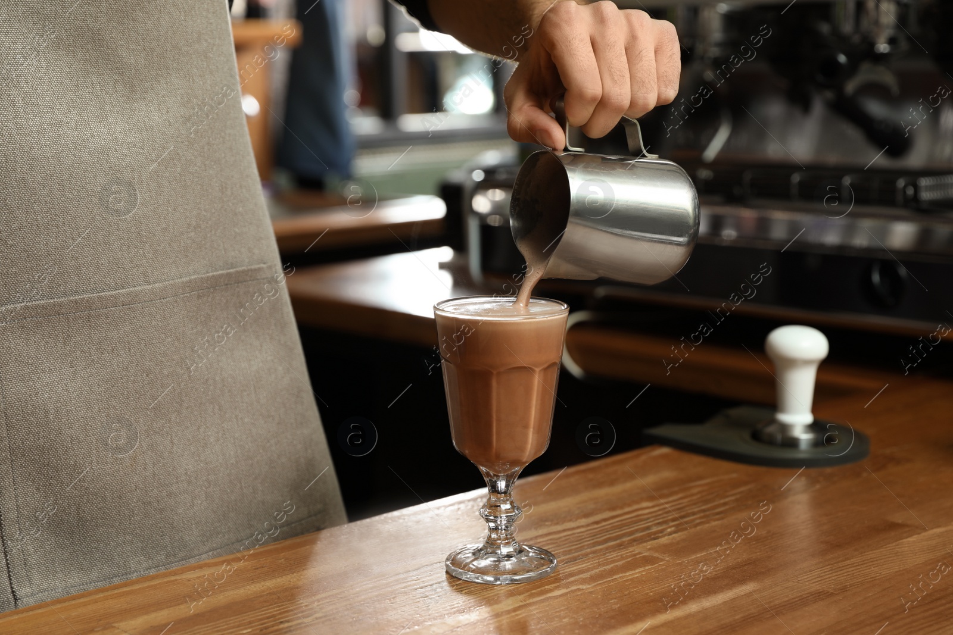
which is bigger between the glass foot and the tamper mat
Answer:
The tamper mat
